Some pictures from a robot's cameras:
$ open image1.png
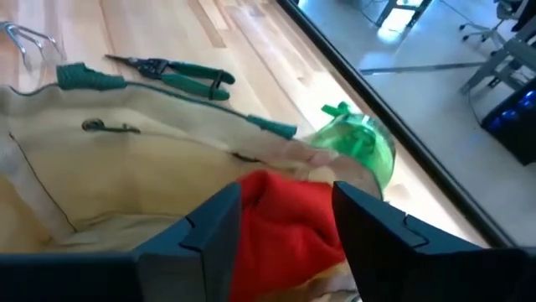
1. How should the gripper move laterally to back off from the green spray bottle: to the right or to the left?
Left
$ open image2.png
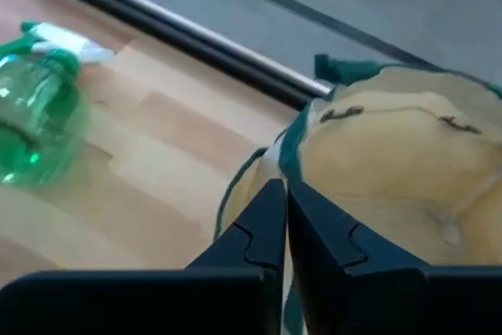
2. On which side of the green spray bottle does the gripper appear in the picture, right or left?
Right
